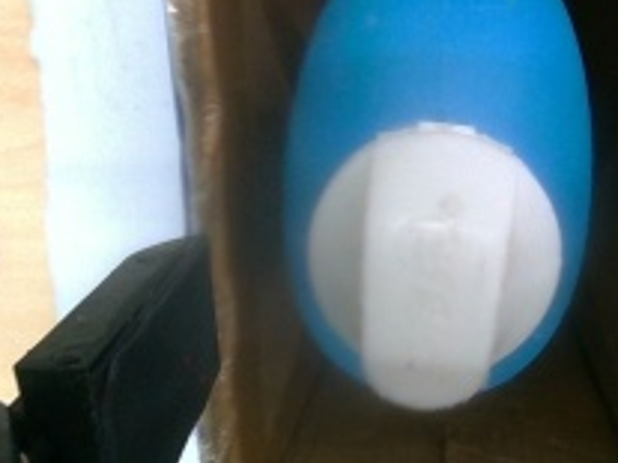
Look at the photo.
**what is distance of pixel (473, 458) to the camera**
In camera coordinates, pixel (473, 458) has a depth of 15.2 cm.

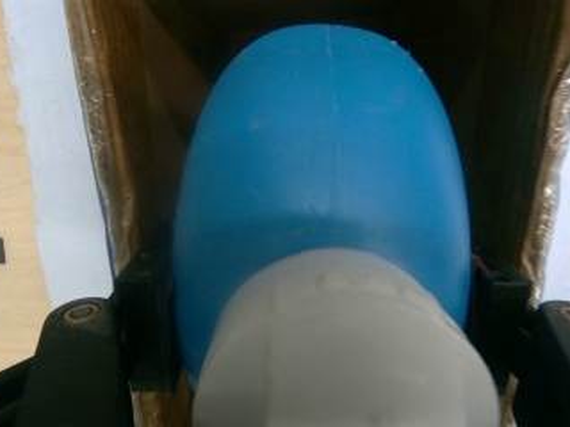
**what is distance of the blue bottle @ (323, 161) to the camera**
In camera coordinates, the blue bottle @ (323, 161) has a depth of 7.1 cm.

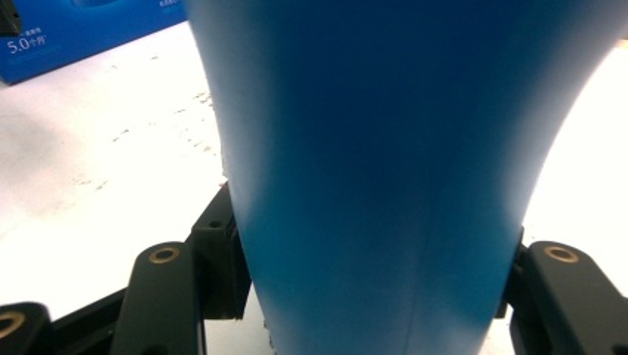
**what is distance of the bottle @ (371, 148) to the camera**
In camera coordinates, the bottle @ (371, 148) has a depth of 4.3 cm.

